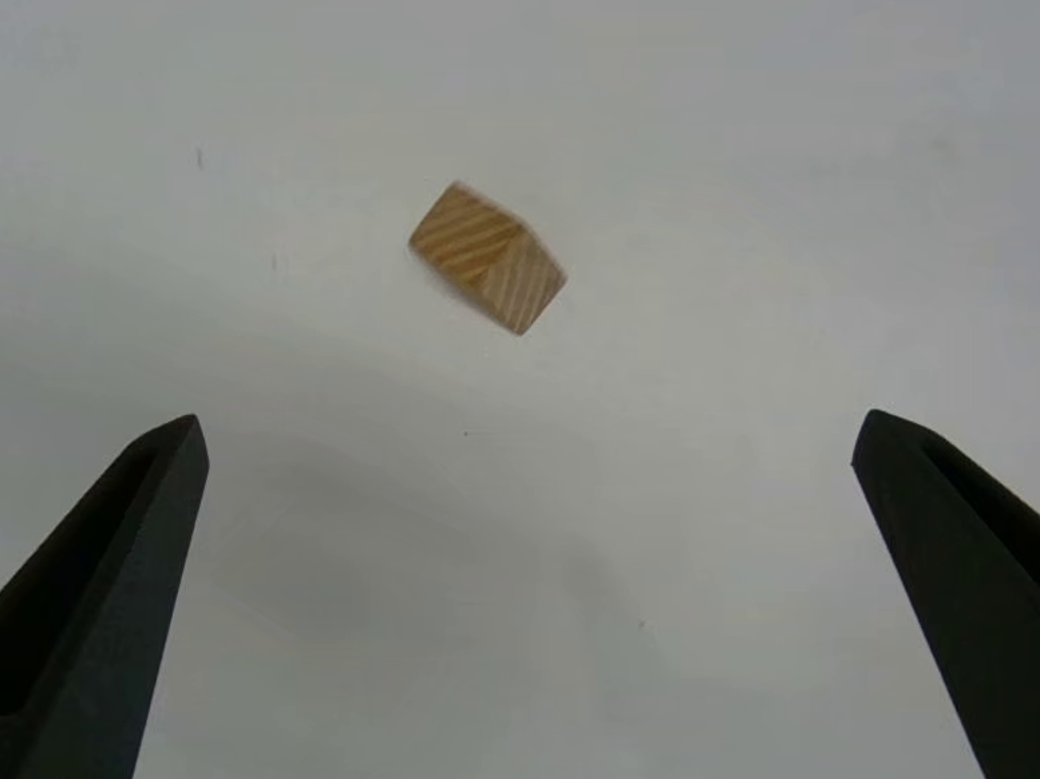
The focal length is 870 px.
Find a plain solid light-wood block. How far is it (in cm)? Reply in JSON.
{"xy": [475, 242], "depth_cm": 27.2}
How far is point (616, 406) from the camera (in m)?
0.297
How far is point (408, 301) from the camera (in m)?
0.283
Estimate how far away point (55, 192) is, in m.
0.265
